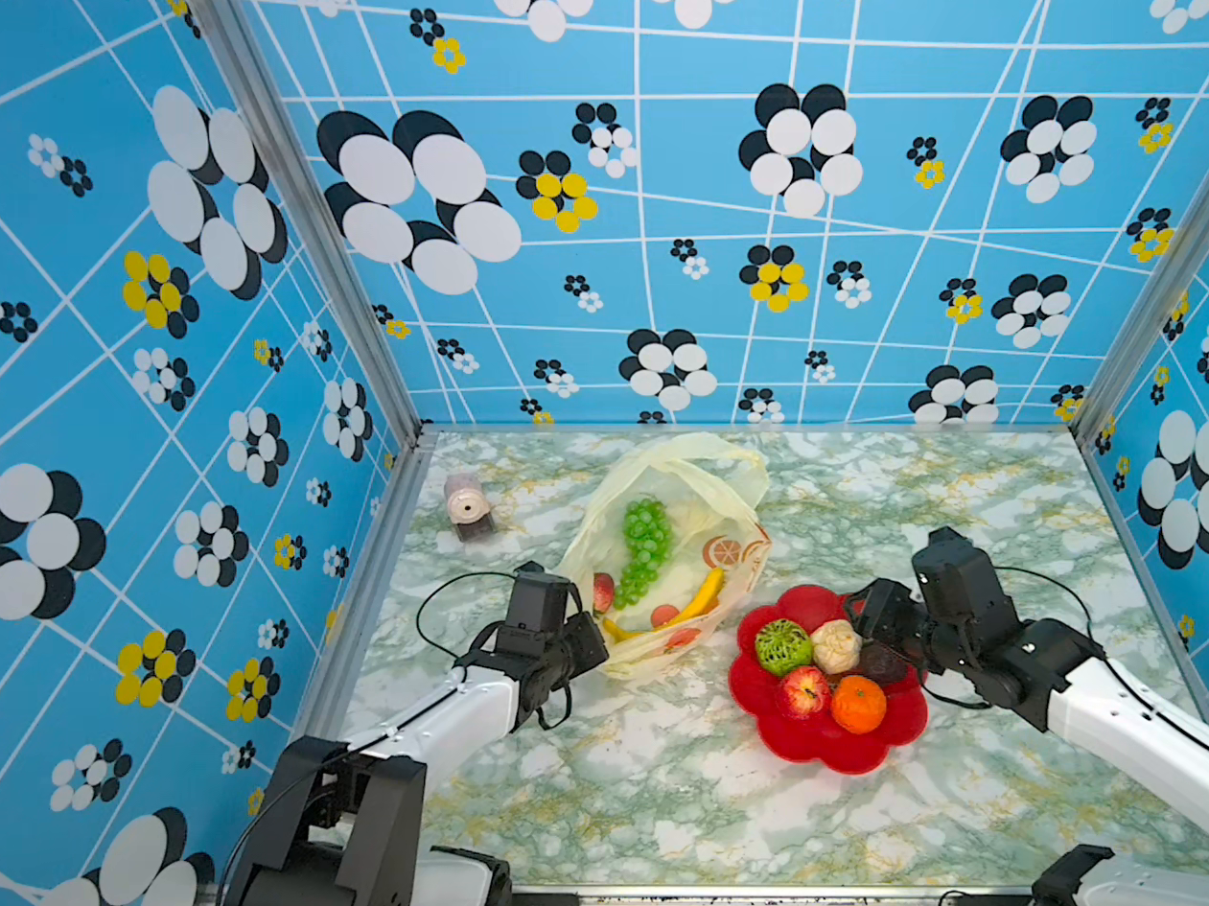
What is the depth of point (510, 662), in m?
0.669
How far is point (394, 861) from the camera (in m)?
0.444
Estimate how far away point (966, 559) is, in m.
0.620
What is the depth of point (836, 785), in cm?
85.0
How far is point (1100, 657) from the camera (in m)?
0.559
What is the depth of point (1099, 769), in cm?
86.2
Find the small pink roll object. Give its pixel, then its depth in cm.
(466, 499), 102.2 cm
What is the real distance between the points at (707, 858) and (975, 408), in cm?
85.5
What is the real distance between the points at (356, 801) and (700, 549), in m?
0.645
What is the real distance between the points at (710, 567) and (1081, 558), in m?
0.557
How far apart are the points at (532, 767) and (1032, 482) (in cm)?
87.5
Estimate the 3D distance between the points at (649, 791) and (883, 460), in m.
0.648
